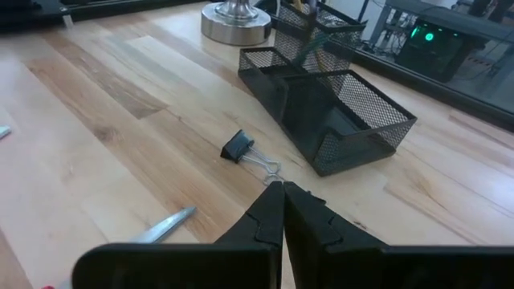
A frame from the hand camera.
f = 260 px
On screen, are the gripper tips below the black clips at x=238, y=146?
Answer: Yes
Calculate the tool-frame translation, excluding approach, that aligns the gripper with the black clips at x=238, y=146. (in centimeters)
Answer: Left by 3.0 cm, down by 3.4 cm
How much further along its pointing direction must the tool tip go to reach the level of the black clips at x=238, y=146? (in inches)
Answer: 5.6 in
